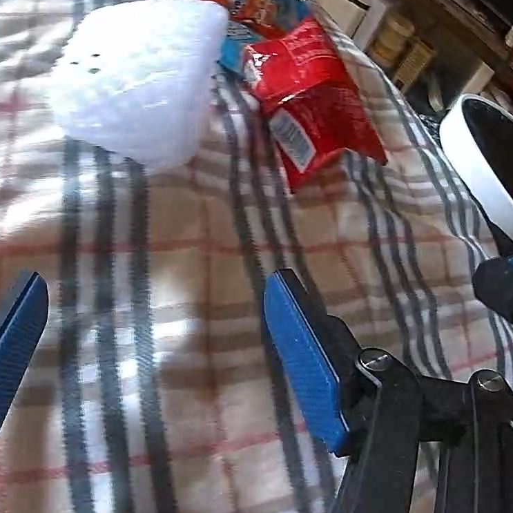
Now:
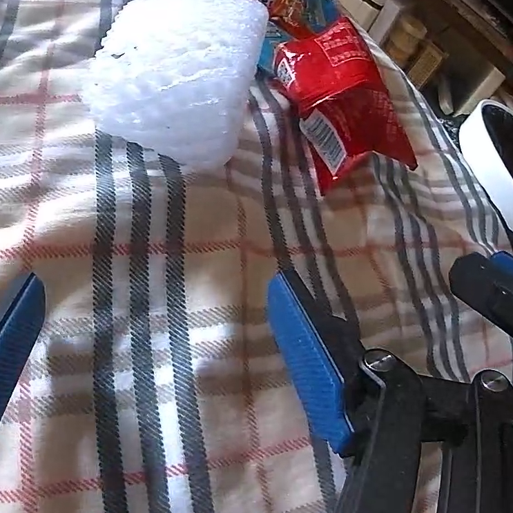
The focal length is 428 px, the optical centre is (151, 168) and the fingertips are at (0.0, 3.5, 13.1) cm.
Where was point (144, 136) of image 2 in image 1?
[104, 139]
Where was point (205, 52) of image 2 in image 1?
[157, 56]
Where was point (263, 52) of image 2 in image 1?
[227, 54]
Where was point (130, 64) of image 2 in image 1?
[89, 71]
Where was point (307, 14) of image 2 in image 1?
[281, 15]
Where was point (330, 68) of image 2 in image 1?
[294, 67]
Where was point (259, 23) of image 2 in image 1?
[218, 26]
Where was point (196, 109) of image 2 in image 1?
[150, 111]
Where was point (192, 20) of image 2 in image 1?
[149, 26]
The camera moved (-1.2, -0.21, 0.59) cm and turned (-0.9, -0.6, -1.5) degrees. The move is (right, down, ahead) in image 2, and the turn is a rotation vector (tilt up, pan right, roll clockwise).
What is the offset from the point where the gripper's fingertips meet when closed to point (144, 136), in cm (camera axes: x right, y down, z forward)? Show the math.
Match in image 1: (104, 139)
Lens distortion: small
Without the rotation = (104, 139) rotated by (0.9, 0.6, 1.5) degrees = (109, 131)
Disparity in x = 109 − 144 = -35 px
Pixels from centre = 109 − 151 = -42 px
Depth = (focal length × move right − pixels from centre × move ahead) ÷ disparity = (428 × (-1.2) − (-42) × 0.59) ÷ (-35) = (-513.6 − (-24.78)) ÷ (-35) = -488.82 ÷ (-35) = 14.0 cm
Right of the camera = (x − centre x) × depth ÷ focal length = (144 − 151) × 14.0 ÷ 428 = -0.2 cm
Down from the camera = (y − centre y) × depth ÷ focal length = (136 − 168) × 14.0 ÷ 428 = -1.0 cm
Offset = (right, down, depth) − fingertips = (-0.2, -1.0, 14.0) − (0.0, 3.5, 13.1) = (-0.2, -4.5, 0.9) cm
Is that point where the fingertips would close? no
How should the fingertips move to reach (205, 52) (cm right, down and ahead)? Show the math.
Match in image 1: (157, 56)
Lens distortion: small
Without the rotation = (157, 56) rotated by (0.9, 0.6, 1.5) degrees = (165, 49)
Disparity in x = 165 − 205 = -40 px
Pixels from centre = 165 − 151 = 14 px
Depth = (focal length × move right − pixels from centre × move ahead) ÷ disparity = (428 × (-1.2) − 14 × 0.59) ÷ (-40) = (-513.6 − 8.26) ÷ (-40) = -521.86 ÷ (-40) = 13.0 cm
Right of the camera ≈ 1.7 cm
Down from the camera ≈ -3.7 cm
Offset = (right, down, depth) − fingertips = (1.7, -3.7, 13.0) − (0.0, 3.5, 13.1) = (1.7, -7.2, -0.1) cm
Is that point where the fingertips would close? no
